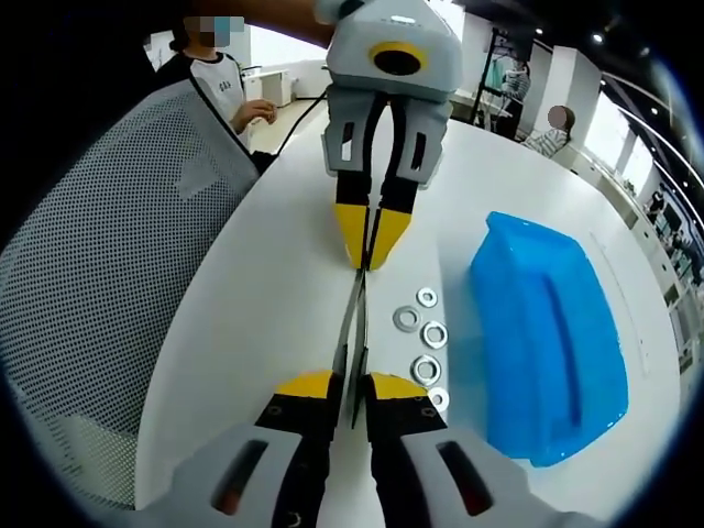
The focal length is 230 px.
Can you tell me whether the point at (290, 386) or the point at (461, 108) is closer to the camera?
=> The point at (290, 386) sits closer.
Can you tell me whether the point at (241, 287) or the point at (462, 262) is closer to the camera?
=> The point at (241, 287) sits closer.
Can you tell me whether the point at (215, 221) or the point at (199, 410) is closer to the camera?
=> The point at (199, 410) sits closer.
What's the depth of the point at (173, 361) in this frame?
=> It's about 11.3 cm away.
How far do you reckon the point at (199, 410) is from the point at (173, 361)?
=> About 4.0 cm, straight-line.
